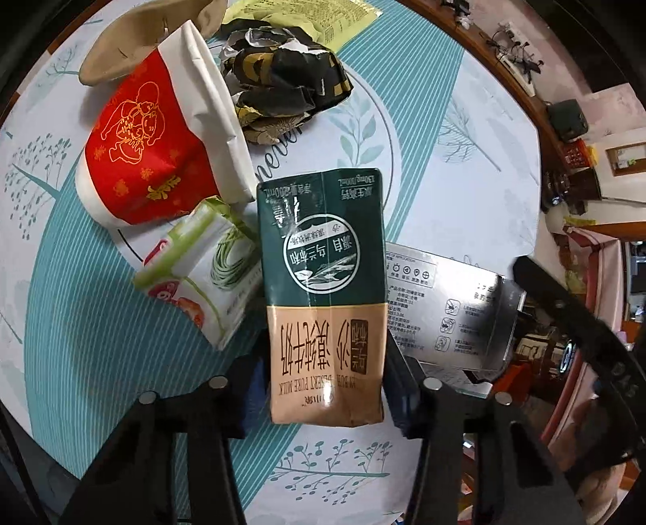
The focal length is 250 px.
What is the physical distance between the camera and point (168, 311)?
0.109 meters

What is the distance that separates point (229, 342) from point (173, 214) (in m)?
0.070

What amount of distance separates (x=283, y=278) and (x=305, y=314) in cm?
1.5

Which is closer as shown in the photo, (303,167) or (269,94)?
(269,94)

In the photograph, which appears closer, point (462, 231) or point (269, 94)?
point (269, 94)

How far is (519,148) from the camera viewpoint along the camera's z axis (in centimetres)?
19.1

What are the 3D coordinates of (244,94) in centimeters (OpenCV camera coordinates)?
(-3.3, -7.6, 8.2)

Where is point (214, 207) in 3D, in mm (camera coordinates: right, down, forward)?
(-48, -30, 102)

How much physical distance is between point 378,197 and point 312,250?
0.029 m

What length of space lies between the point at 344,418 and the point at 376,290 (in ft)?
0.172

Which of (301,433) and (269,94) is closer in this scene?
(269,94)

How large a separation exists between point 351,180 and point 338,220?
0.049 ft

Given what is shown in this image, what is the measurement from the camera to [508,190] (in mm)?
179

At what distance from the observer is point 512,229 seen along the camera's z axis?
18.0cm

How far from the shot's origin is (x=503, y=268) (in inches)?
6.88

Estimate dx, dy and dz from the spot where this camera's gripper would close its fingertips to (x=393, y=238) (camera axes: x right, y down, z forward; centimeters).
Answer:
(4.2, -5.6, 1.2)

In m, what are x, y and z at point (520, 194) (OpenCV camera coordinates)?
(0.204, -0.081, 0.186)

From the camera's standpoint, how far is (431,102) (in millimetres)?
153

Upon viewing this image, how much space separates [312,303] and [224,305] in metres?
0.046

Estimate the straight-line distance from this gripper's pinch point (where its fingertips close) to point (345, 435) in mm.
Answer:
73

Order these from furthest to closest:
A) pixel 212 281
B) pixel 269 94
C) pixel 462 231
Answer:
1. pixel 462 231
2. pixel 212 281
3. pixel 269 94

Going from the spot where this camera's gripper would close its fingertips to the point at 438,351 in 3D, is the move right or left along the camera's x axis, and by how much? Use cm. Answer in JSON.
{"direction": "right", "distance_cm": 5.9}

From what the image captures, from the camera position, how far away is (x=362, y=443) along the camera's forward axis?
0.141m

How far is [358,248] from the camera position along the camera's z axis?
0.084 m

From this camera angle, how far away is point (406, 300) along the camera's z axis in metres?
0.114

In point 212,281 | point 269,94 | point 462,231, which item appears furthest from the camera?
point 462,231

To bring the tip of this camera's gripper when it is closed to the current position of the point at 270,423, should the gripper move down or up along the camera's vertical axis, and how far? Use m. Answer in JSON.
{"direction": "down", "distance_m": 0.053}
